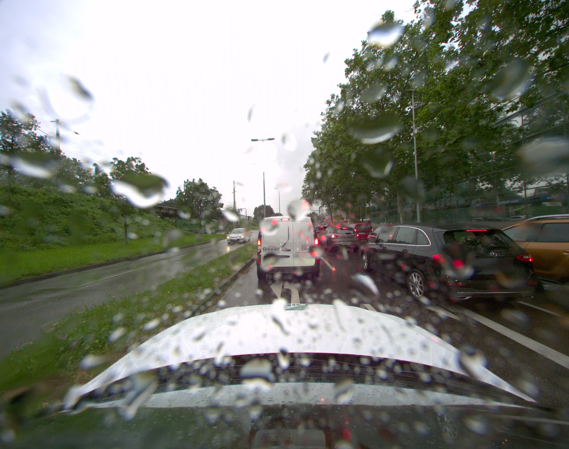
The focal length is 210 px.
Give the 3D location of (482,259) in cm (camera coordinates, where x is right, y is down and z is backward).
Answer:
(327, 61, -359)

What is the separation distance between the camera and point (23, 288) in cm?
785

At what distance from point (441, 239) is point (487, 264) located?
74cm

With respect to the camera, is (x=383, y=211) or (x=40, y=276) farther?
(x=383, y=211)

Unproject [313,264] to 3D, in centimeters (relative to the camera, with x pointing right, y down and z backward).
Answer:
(65, 106, -557)

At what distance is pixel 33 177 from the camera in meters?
52.3

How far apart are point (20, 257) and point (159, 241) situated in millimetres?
12217

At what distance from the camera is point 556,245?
4205mm

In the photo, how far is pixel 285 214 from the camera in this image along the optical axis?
5.67 metres

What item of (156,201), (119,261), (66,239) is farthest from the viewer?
(156,201)

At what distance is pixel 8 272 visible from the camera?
803 centimetres

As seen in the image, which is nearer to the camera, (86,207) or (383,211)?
(86,207)

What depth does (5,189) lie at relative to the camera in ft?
61.9

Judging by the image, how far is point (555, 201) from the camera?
48.3 ft

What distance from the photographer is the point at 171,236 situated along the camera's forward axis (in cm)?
2864

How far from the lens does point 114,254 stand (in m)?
12.6

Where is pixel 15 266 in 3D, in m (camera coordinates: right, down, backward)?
(-11.10, 1.73, -8.65)

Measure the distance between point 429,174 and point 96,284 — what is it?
19.3m

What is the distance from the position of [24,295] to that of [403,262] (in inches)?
502

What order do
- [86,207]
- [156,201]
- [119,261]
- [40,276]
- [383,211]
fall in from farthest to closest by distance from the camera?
[383,211] > [86,207] > [156,201] > [119,261] > [40,276]

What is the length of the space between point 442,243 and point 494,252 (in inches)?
30.3

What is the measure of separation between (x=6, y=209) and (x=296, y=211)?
24.7m
